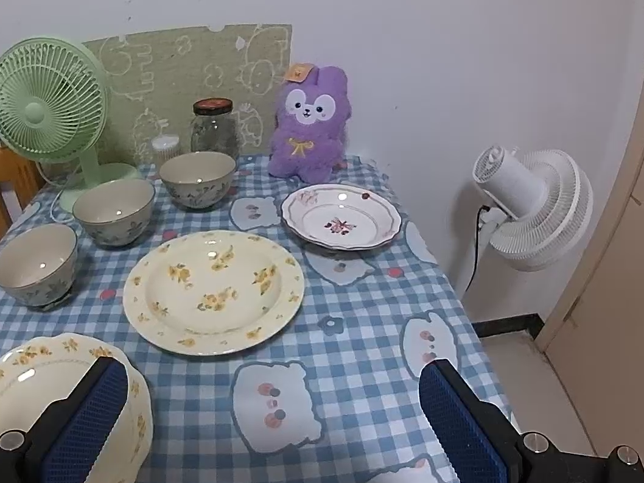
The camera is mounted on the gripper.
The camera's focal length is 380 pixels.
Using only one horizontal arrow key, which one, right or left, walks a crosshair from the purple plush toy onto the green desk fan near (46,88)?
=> Left.
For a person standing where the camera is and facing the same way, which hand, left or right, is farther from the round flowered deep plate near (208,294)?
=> Right.
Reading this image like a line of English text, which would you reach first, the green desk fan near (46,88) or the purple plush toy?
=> The green desk fan.
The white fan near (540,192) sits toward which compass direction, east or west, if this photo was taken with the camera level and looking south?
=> West.
